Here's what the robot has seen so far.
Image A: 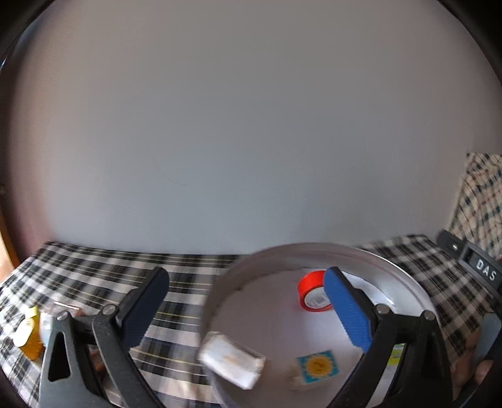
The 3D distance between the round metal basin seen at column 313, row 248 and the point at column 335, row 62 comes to 33.5 centimetres.
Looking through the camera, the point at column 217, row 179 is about 32.5 centimetres away.
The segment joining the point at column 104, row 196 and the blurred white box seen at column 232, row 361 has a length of 39.5 centimetres.
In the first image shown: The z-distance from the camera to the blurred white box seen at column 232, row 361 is 9.8 centimetres.
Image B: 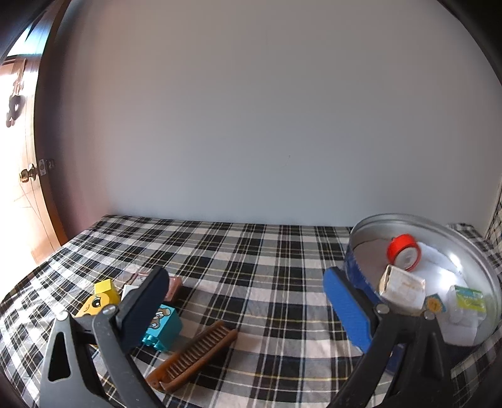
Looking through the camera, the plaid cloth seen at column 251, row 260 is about 28.6 centimetres away.
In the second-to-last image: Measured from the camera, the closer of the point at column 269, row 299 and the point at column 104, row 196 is the point at column 269, row 299.
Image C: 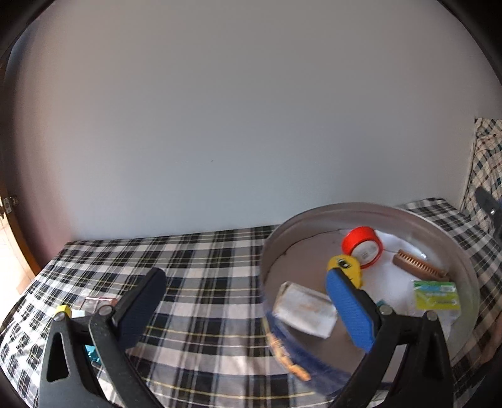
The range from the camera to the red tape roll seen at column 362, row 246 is 20.4 centimetres.
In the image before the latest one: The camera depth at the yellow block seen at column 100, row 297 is 16.3 centimetres.
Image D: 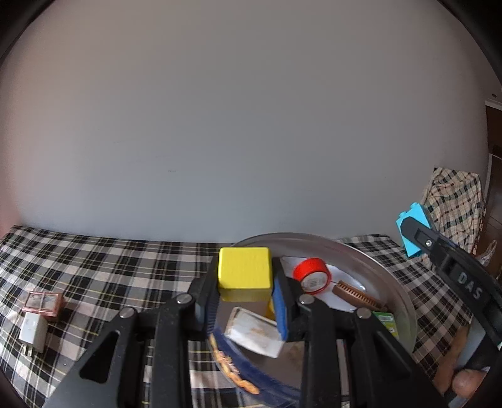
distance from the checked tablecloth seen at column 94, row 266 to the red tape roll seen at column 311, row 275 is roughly 34.2 centimetres
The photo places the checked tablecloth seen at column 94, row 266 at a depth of 23.8 centimetres.
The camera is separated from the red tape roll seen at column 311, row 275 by 24.1 centimetres.
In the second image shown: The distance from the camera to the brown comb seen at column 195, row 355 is 13.4 centimetres.
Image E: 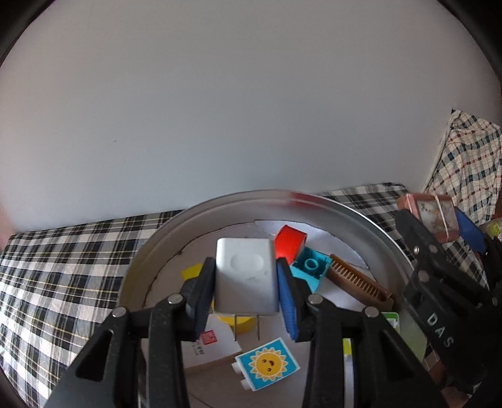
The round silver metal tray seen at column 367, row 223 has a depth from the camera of 18.4 centimetres.
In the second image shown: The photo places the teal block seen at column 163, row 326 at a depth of 14.4 centimetres.
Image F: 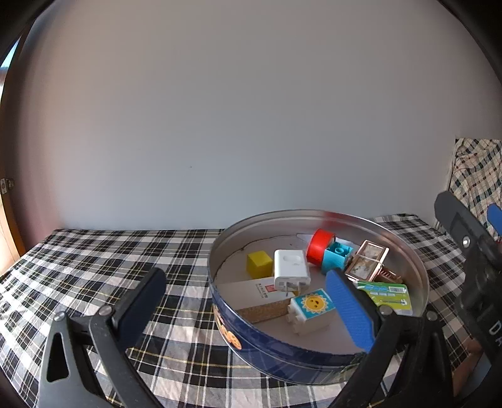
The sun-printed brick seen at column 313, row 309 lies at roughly 15.7 centimetres from the camera.
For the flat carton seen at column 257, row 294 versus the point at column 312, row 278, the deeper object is the point at column 312, row 278.
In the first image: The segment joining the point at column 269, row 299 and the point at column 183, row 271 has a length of 16.3 centimetres.
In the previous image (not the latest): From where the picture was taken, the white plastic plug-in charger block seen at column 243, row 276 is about 10.3 centimetres away.
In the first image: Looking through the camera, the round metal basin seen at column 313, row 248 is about 27.8 centimetres away.
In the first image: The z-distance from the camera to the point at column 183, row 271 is 31.8 centimetres.
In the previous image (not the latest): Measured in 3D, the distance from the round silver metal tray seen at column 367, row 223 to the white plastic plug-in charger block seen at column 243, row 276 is 16.1 centimetres.
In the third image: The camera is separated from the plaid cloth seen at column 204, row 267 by 28.4 centimetres.
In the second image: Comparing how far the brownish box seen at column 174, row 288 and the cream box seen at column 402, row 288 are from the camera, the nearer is the cream box.
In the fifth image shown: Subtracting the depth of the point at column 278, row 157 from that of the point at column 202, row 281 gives -20.6 centimetres.
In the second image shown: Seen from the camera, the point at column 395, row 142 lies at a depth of 27.3 centimetres.
